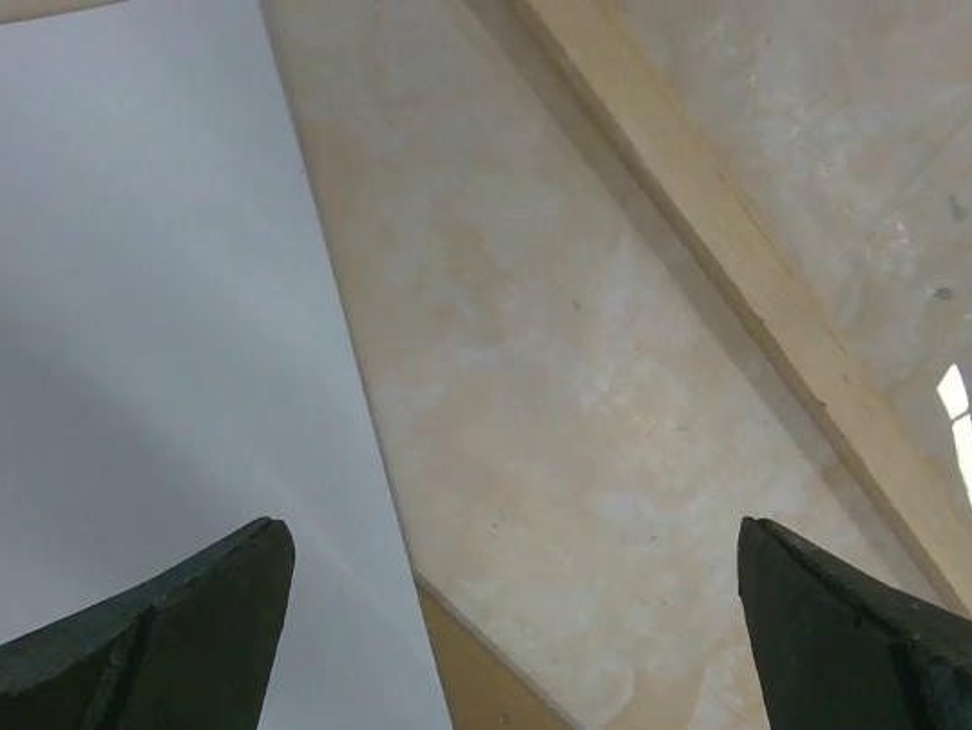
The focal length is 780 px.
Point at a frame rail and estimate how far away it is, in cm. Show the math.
Location: (746, 272)
Edge pixels: (755, 337), (815, 296)
Size in the image = sqrt((815 - 755)^2 + (337 - 296)^2) = 73 px
Actual size ≈ 2.0 cm
Depth = focal length * actual size / size in the image = 780 * 2.0 / 73 = 21.4 cm
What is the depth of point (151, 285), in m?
0.218
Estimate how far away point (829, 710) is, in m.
0.107
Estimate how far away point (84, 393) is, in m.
0.225
